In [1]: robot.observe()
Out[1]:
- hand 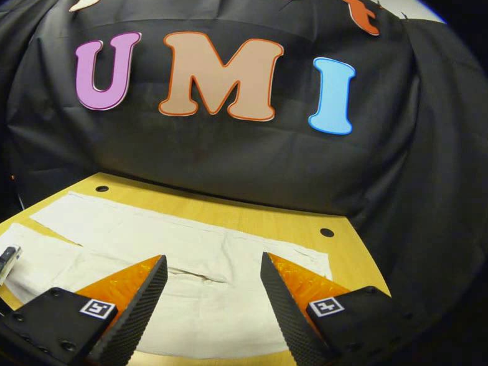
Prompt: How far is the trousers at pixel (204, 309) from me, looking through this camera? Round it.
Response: Approximately 28 cm.

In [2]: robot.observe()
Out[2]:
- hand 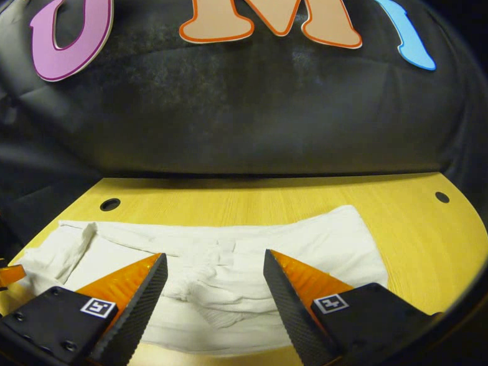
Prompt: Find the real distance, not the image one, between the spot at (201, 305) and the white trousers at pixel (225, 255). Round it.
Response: Approximately 9 cm.

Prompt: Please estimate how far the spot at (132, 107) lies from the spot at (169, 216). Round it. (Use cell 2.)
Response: Approximately 27 cm.

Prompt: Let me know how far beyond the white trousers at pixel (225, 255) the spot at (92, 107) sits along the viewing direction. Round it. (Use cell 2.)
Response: Approximately 4 cm.

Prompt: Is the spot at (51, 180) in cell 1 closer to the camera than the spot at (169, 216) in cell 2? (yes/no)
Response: No.

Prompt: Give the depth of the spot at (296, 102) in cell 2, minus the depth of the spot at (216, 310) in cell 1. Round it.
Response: 6 cm.

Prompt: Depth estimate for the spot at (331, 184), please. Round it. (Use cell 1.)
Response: Approximately 67 cm.

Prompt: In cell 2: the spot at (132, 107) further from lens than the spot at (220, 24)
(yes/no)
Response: Yes.

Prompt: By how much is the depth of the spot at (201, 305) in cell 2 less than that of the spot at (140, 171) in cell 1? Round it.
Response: 42 cm.

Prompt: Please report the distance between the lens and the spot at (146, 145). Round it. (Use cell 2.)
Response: Approximately 39 cm.

